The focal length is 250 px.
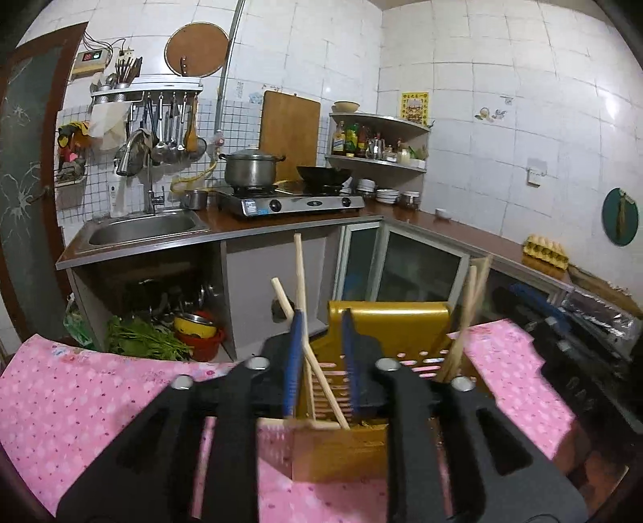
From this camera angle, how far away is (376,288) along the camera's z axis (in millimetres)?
1491

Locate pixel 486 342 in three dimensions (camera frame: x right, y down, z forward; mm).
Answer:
(312, 163, 371)

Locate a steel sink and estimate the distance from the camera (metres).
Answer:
[141, 231], 0.747 metres

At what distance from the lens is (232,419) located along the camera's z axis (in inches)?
2.16

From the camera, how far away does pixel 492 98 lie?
3.643ft

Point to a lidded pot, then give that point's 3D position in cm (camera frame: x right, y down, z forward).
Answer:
(250, 167), at (-30.5, -38.4, 99.8)

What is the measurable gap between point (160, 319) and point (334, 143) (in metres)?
1.551

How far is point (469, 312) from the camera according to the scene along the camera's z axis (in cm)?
18.2

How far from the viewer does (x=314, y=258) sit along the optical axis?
123.2 centimetres

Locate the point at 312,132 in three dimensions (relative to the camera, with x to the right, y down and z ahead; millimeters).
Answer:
(-54, -826, 1516)

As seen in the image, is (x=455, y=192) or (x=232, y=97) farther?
(x=455, y=192)

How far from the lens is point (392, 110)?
1737 mm

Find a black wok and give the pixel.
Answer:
[324,175]

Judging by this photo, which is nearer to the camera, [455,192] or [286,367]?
[286,367]

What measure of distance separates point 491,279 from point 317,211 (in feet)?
2.966

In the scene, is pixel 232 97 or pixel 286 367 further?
pixel 232 97

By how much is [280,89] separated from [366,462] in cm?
167.1

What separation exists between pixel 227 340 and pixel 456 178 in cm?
171.2

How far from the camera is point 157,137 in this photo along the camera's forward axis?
0.837 m

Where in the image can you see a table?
(93, 402)

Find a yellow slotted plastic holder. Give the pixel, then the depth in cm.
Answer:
[386, 322], 18.1 cm

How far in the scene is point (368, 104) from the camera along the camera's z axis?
1767 millimetres
